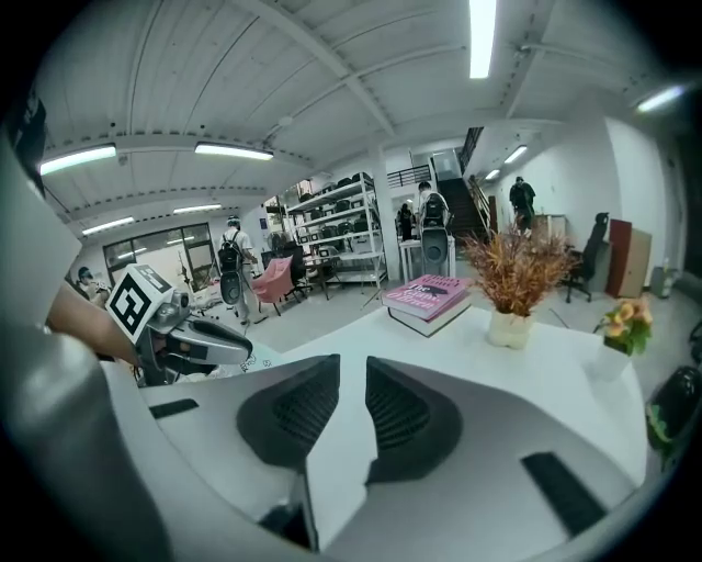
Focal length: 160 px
I need to know: is point [303, 311] over 2 metres from the camera?
yes
Find the depth of point [468, 333]. (Unit: metres) Digits only.
0.35
Depth to point [404, 291], please. (Unit: metres) Digits only.
0.49
